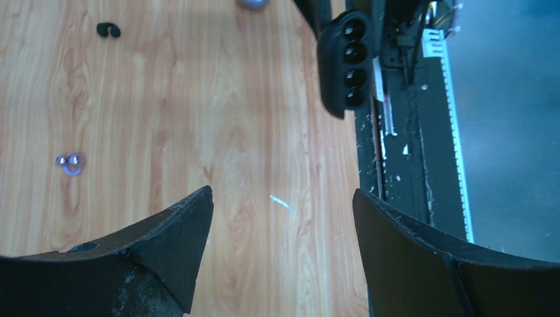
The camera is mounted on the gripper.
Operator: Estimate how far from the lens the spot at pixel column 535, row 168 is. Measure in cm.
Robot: 44.5 centimeters
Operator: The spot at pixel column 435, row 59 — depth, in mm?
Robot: 448 millimeters
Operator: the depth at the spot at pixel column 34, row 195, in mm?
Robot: 327 millimeters
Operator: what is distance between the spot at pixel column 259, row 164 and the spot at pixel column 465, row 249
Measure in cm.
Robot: 31.2 centimeters
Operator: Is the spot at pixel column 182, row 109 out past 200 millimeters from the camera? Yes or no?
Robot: Yes
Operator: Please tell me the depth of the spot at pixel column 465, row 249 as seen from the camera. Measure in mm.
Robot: 76 millimeters
